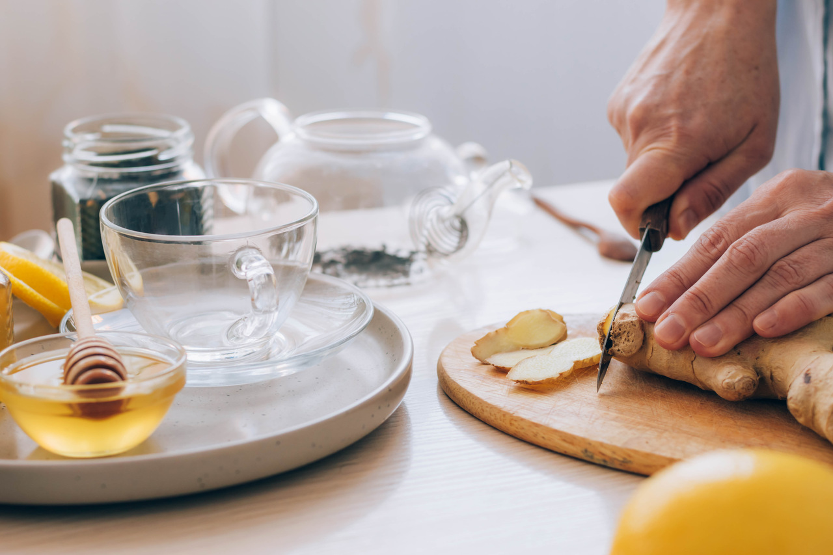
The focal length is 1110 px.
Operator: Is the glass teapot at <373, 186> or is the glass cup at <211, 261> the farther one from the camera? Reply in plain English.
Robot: The glass teapot, I'd say.
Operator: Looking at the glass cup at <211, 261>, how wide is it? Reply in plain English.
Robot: Around 9 cm across.
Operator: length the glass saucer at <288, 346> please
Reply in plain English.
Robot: 14 cm or so.
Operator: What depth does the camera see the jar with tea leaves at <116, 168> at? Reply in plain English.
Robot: Around 61 cm.
